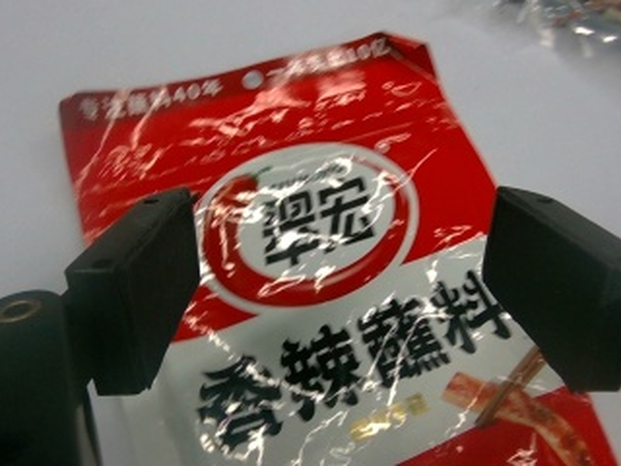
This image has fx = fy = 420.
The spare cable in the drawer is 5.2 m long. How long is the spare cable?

5.2 m

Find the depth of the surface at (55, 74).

Roughly 7.0in from the viewpoint.

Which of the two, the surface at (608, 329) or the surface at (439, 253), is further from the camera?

the surface at (439, 253)

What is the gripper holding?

Nothing; its jaws are open.

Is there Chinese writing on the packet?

Yes, the packet has Chinese writing on it.

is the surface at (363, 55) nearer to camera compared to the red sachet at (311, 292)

no

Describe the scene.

A shiny packet with Chinese lettering lies on a pale, plain surface. Dark gripper fingers reach in from the left and right sides of the view. Part of another shiny, clear plastic item is visible in the top right corner.

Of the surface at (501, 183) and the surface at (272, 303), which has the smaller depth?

The surface at (272, 303), I think.

